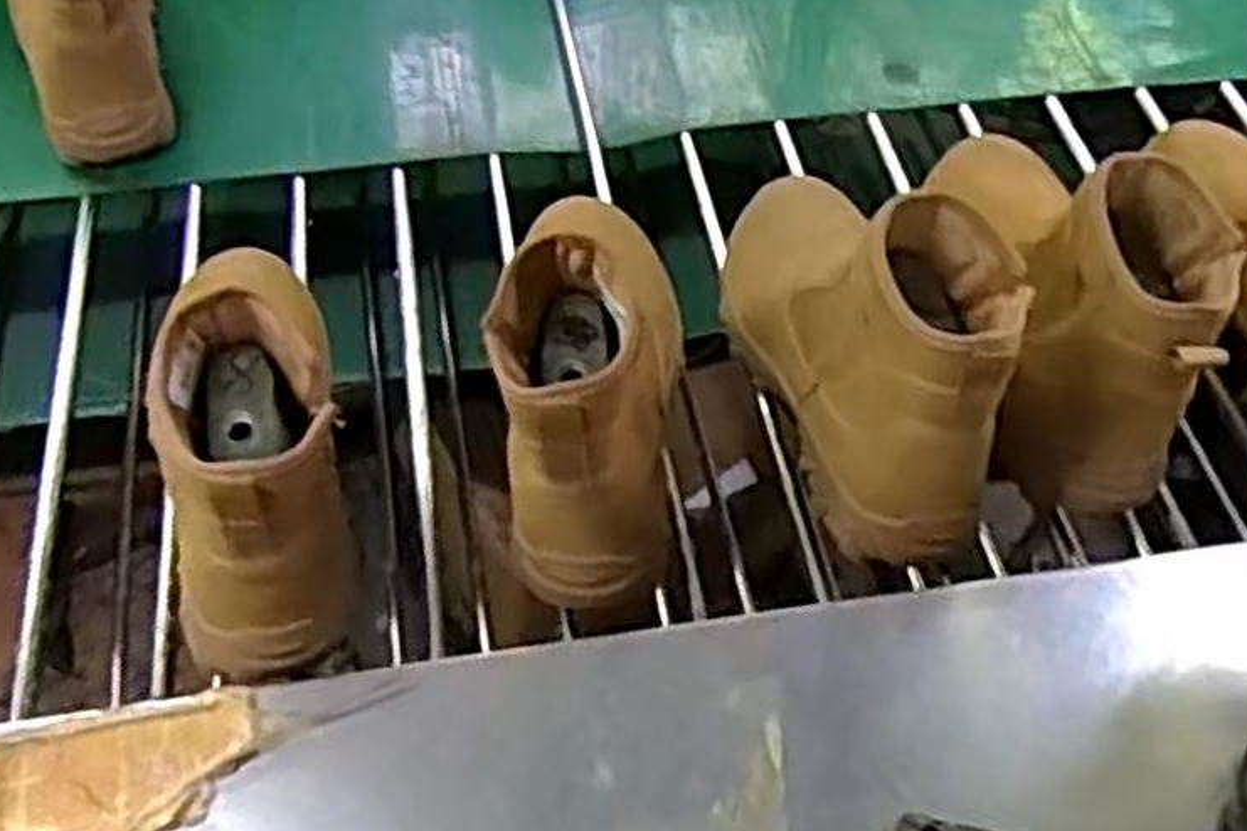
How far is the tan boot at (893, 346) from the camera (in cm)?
73.0
